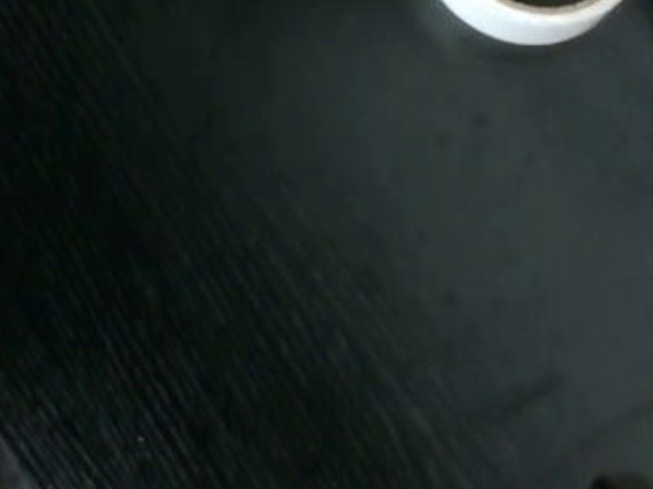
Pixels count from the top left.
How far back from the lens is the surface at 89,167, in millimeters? Approximately 441mm.
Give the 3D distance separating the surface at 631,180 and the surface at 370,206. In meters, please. Approximately 0.113m.
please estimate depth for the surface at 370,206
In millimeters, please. Approximately 464mm.
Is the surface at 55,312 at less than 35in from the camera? Yes.
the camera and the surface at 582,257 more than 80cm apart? No.
